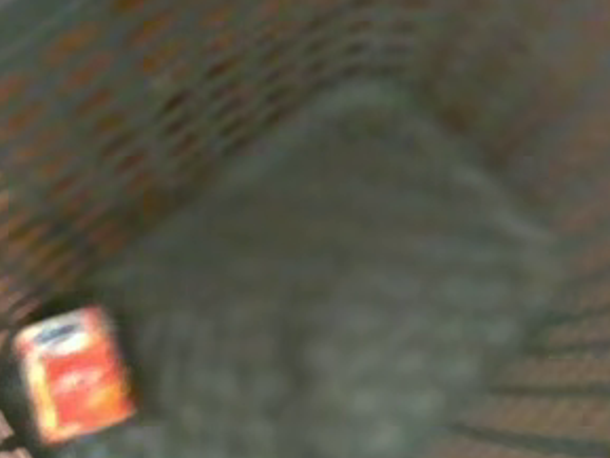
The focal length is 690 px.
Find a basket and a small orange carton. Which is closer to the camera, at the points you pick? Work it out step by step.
Basket: at (469, 157), depth ≈ 48.0 cm
Small orange carton: at (64, 347), depth ≈ 42.9 cm
Compare the depths: 42.9 < 48.0
Answer: small orange carton
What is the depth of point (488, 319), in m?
0.462
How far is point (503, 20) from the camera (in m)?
0.381
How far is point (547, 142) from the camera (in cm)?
40.9
